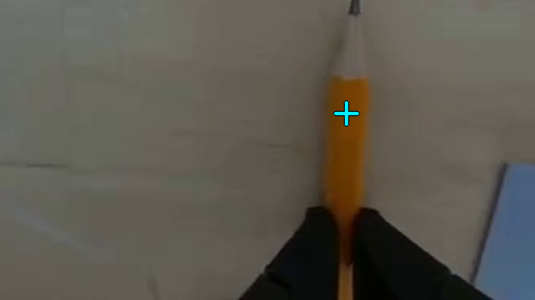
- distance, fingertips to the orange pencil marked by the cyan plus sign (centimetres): 2.7
